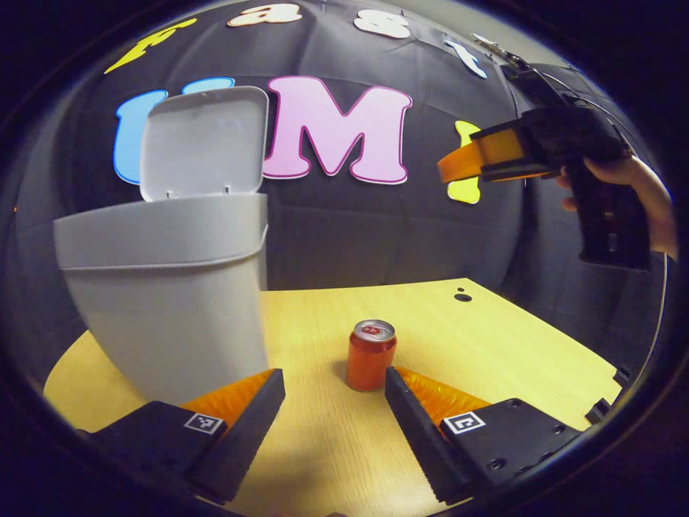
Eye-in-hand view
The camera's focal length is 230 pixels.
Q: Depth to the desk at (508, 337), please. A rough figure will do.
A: It's 41 cm away.
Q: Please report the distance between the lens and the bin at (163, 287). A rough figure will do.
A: 11 cm from the camera.
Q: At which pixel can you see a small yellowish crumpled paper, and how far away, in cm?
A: I don't see the small yellowish crumpled paper anywhere in the frame.
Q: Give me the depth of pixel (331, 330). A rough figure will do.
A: About 45 cm from the camera.
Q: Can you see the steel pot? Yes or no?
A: No
